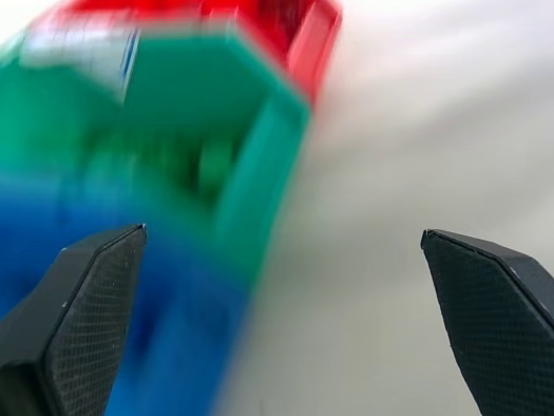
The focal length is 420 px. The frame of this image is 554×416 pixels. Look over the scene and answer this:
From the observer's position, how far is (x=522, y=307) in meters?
0.069

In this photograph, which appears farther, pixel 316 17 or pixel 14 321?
pixel 316 17

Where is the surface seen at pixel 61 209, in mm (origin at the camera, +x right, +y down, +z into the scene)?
(-72, 1, 134)

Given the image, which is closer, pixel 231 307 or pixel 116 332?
pixel 116 332

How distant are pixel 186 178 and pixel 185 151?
2.2 centimetres

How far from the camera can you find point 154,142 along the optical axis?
251 millimetres

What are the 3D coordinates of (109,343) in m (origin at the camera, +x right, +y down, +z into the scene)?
(-0.031, 0.025, 0.074)

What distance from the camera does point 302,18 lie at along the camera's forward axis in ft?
0.996

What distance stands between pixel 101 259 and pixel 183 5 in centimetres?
30.5

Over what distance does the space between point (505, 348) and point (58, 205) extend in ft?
0.426

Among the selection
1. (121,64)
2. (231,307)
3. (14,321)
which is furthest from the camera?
(121,64)

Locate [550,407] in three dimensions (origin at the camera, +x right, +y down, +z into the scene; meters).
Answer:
(0.041, 0.030, 0.063)

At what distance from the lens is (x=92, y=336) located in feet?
0.220

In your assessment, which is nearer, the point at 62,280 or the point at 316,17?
the point at 62,280

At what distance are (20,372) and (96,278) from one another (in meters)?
0.020

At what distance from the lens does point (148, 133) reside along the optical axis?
0.253 meters

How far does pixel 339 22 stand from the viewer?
31.3 cm

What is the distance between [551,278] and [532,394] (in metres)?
0.020

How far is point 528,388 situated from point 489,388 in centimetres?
1.0

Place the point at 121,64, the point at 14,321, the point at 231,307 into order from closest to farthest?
the point at 14,321, the point at 231,307, the point at 121,64

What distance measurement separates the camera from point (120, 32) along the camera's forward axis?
216mm

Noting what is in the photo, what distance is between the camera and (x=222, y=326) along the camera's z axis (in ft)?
0.509

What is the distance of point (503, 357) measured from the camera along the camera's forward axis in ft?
0.239
